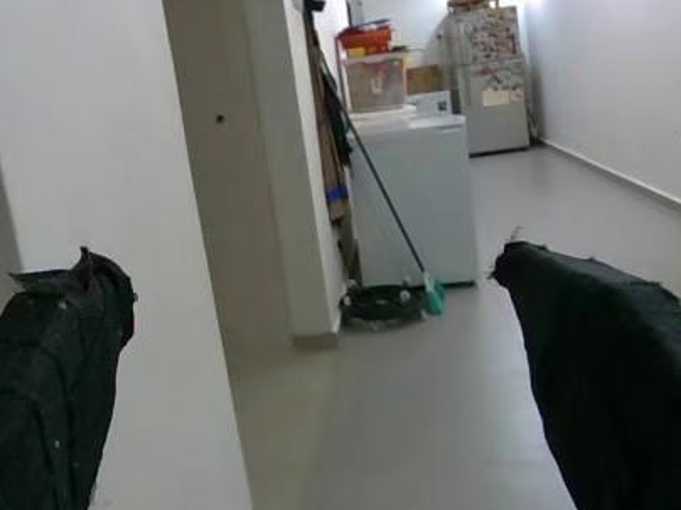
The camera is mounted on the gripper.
### Tell me how far into the scene the surface at (x=617, y=292) sits, measured from the camera. Use a full sentence.
The z-distance from the camera to the surface at (x=617, y=292) is 3.2 in.

### Measure the straight-line distance from the surface at (x=42, y=22) to the surface at (x=617, y=292). Use a full sentence.
The surface at (x=42, y=22) and the surface at (x=617, y=292) sit about 26.1 in from each other.

### Could you check if the surface at (x=54, y=22) is closer to the camera than 52 in? True or false?
true

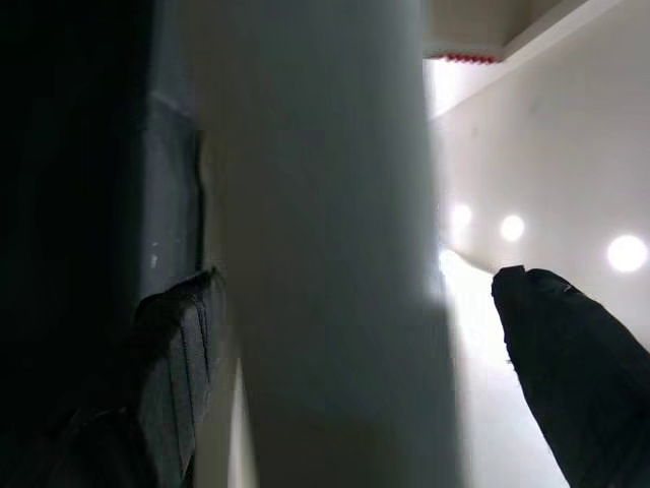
### Tell me how far into the scene the surface at (x=535, y=305) sits, measured from the camera. Use a full sentence.
The z-distance from the camera to the surface at (x=535, y=305) is 3.2 in.

### Measure the straight-line distance from the surface at (x=549, y=437) to the surface at (x=535, y=305). Use a full sentence.
The surface at (x=549, y=437) and the surface at (x=535, y=305) sit about 1.0 in from each other.

### Could you check if the surface at (x=549, y=437) is closer to the camera than 3.9 in? True or false?
true

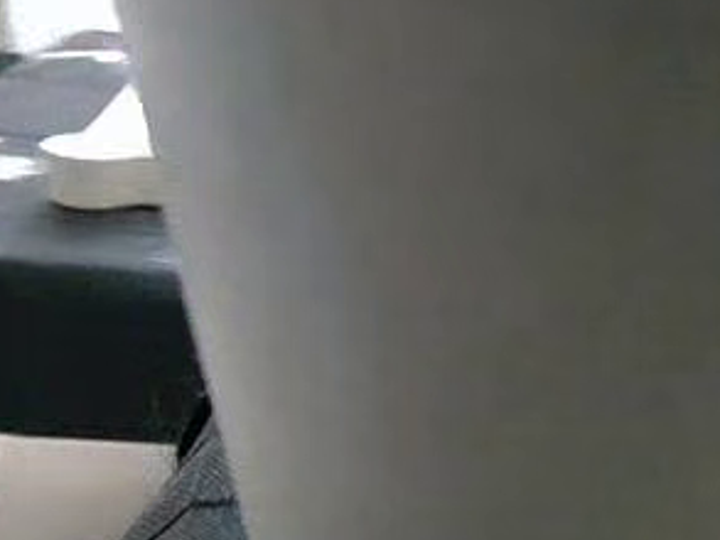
### Tell me how far into the scene the surface at (x=423, y=528) sits, measured from the camera. Use a full sentence.
The z-distance from the camera to the surface at (x=423, y=528) is 3.0 in.

### Measure the straight-line distance from the surface at (x=578, y=369) to the surface at (x=406, y=101). Use a full sentence.
The surface at (x=578, y=369) and the surface at (x=406, y=101) sit about 0.8 in from each other.

### Could you check if the surface at (x=463, y=136) is closer to the camera than 4 in? True or false?
true

